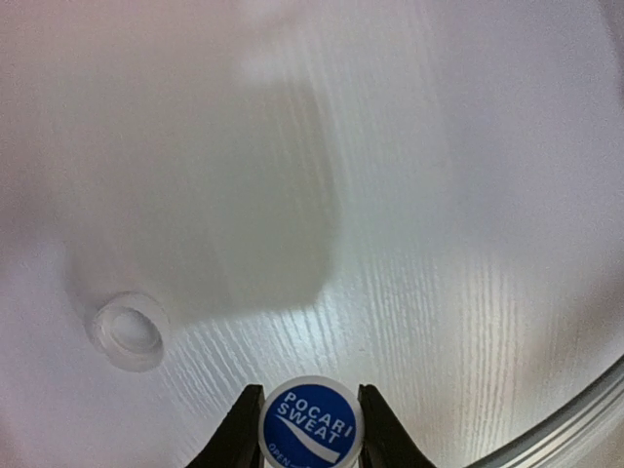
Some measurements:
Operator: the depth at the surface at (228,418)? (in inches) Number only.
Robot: 2.8
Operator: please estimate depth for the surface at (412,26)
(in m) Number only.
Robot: 0.112
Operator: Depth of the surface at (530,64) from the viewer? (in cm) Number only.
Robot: 12.3
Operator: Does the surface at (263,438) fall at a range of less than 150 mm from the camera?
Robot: yep
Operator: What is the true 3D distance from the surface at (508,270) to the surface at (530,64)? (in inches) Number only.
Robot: 4.1
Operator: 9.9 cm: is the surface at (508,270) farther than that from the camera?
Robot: yep
